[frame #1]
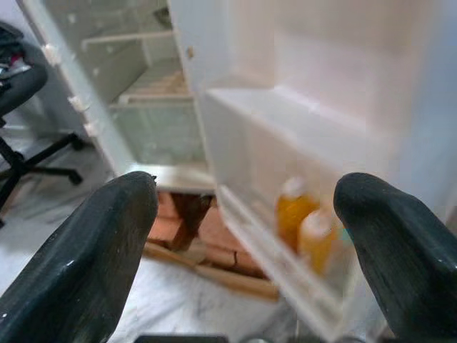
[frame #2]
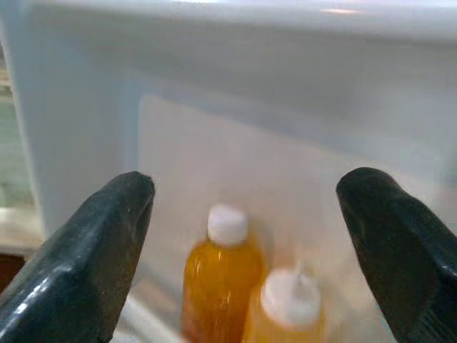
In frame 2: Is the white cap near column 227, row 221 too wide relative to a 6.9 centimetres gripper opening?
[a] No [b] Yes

[a] No

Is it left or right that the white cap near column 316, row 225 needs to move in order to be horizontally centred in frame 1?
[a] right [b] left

[b] left

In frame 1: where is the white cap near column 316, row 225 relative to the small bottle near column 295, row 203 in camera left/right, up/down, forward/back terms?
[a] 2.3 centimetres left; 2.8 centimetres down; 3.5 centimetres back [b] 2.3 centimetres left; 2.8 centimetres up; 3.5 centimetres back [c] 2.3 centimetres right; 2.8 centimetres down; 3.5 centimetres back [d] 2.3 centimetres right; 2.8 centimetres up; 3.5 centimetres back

[c] 2.3 centimetres right; 2.8 centimetres down; 3.5 centimetres back

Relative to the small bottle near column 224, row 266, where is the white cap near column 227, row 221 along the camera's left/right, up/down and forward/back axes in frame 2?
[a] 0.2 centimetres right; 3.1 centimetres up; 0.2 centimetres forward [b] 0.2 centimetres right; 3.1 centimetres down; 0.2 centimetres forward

[a] 0.2 centimetres right; 3.1 centimetres up; 0.2 centimetres forward

